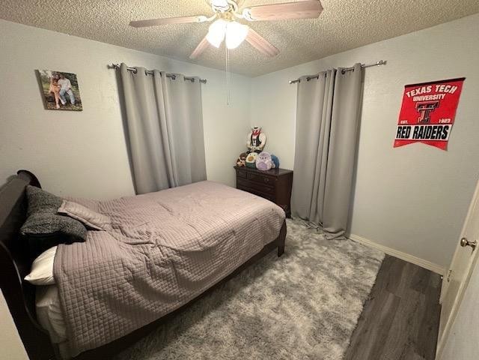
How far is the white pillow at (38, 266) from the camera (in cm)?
97.2
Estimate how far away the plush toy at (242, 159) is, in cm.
343.5
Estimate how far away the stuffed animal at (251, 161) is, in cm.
322.3
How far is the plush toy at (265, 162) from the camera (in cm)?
306.1
